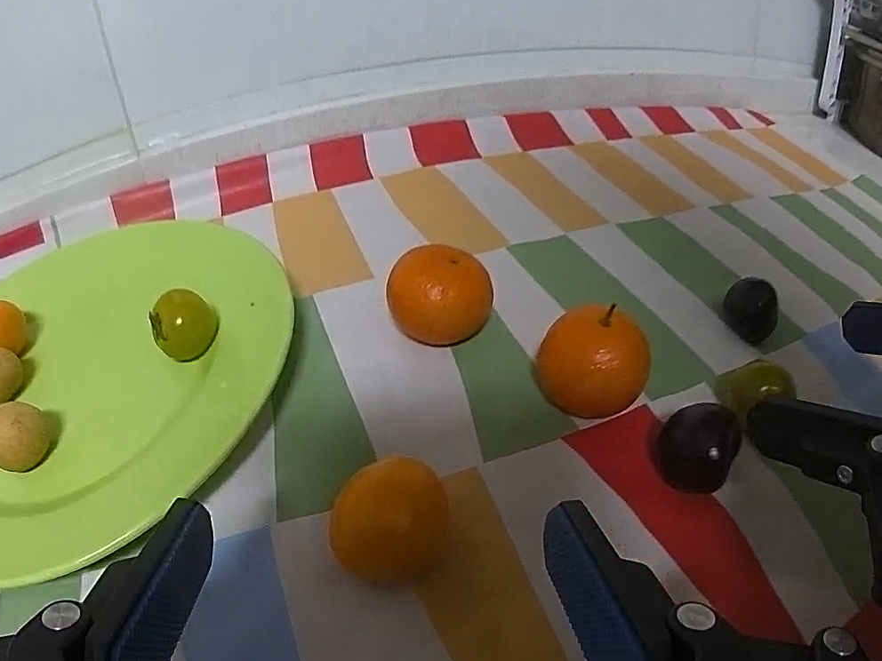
Prompt: Starting at the middle of the photo, does the path to the lime-green plate @ (144, 426) head away from or towards the left border?
Response: Towards

Prompt: If the lime-green plate @ (144, 426) were pushed sideways toward the image's middle, would it go left or right?
Response: Right

